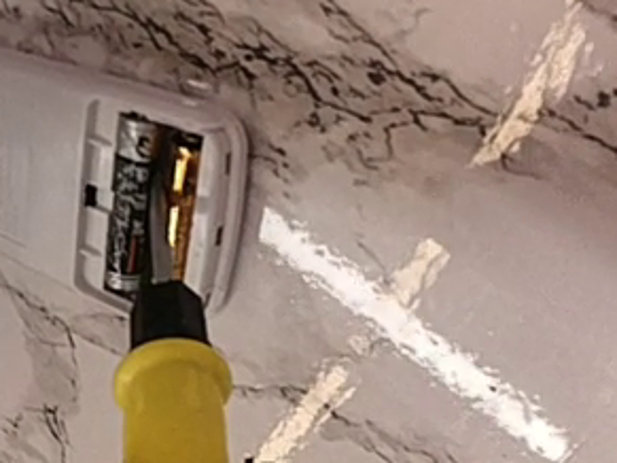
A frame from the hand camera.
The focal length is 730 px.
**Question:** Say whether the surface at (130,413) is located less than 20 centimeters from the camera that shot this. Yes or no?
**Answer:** yes

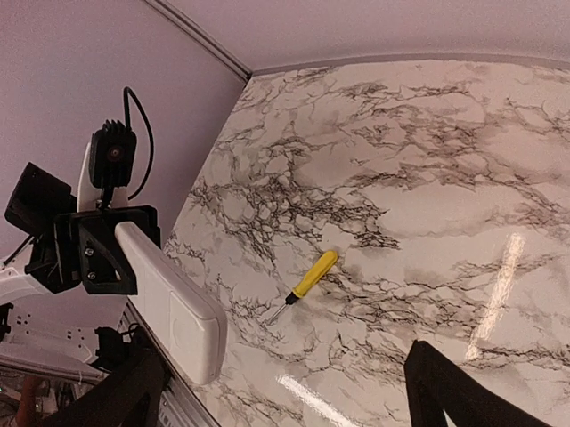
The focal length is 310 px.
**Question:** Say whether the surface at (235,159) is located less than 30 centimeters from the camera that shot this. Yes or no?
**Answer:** no

